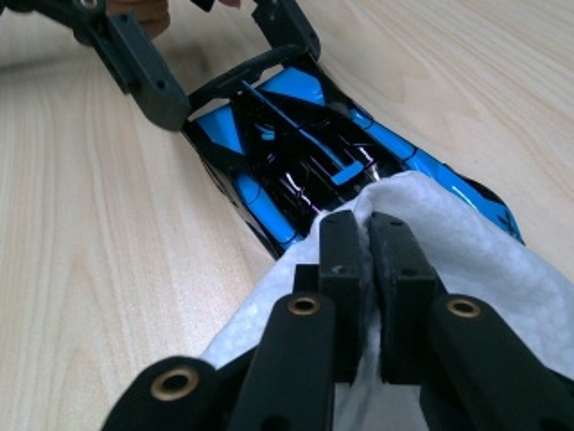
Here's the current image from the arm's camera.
In camera coordinates, the wipe at (479,270) has a depth of 0.094 m.
The picture puts pixel (85,83) at a depth of 0.265 m.
Relative to the camera, the cloth at (445,234) sits at a depth of 0.095 m.
The distance between the lens and pixel (34,43) is 0.318 m.
The wipe at (479,270) lies at a distance from the cloth at (445,234) of about 0.012 m.
The camera is separated from pixel (151,198) by 0.185 m.
Pixel (479,246) lies at roughly 0.093 m from the camera.
As far as I can tell, pixel (72,250) is 0.175 m from the camera.
